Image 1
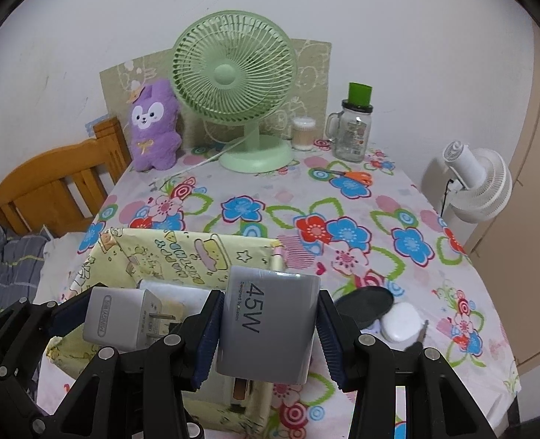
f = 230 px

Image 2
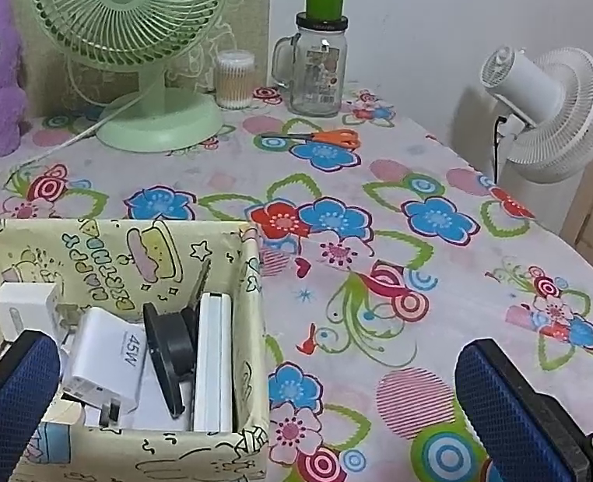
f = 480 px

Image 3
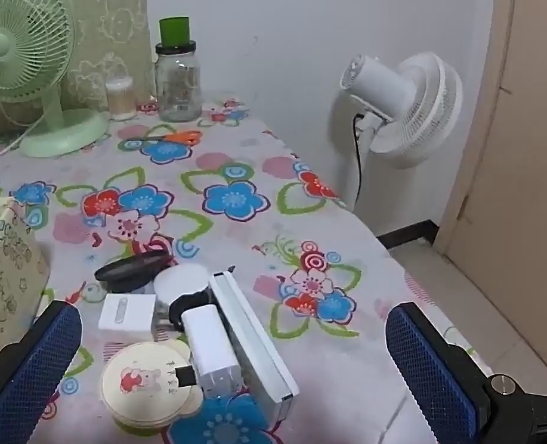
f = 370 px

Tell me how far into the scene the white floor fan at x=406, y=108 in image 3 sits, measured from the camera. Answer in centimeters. about 74.7 cm
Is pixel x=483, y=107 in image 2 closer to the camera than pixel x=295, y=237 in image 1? no
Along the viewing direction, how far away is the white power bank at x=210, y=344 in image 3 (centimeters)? about 23.7 cm
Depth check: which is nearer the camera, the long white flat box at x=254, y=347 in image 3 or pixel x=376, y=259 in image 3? the long white flat box at x=254, y=347 in image 3
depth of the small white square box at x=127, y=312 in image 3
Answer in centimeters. about 27.4 cm
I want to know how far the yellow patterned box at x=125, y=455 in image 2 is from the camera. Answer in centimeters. about 17.5 cm
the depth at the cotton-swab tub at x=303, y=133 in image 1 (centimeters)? about 51.8 cm
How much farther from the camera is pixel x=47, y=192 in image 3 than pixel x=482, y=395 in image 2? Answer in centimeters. 33.7 cm
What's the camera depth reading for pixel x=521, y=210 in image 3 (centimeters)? about 103.0 cm
